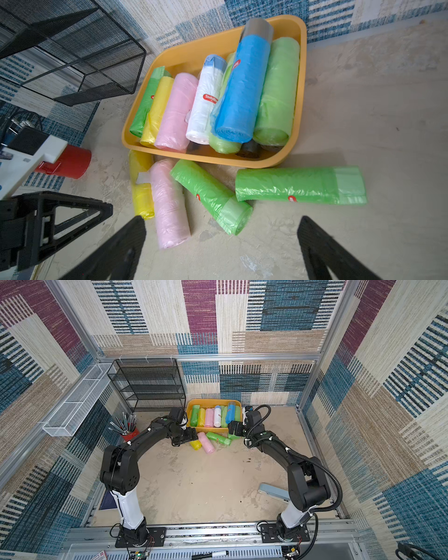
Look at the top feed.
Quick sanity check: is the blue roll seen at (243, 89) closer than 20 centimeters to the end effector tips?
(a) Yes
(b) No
a
